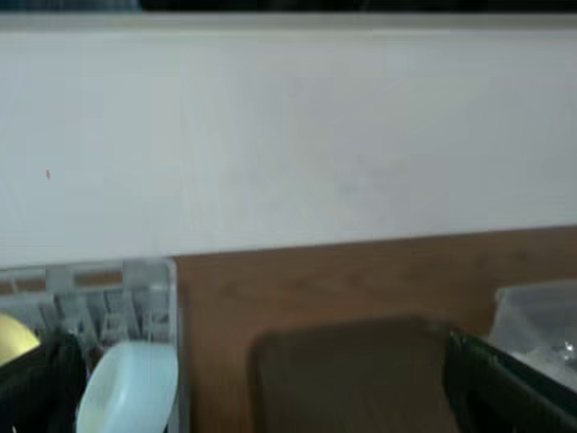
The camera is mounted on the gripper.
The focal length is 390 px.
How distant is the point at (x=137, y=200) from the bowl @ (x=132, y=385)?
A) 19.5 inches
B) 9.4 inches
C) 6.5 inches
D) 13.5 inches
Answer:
D
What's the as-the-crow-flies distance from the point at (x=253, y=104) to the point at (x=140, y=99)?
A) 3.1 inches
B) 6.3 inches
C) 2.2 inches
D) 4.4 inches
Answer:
B
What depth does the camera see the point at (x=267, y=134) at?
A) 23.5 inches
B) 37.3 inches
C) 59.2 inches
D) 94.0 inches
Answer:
A
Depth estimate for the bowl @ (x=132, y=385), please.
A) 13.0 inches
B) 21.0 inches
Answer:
A
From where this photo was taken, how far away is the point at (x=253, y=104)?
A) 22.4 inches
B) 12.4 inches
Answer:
A
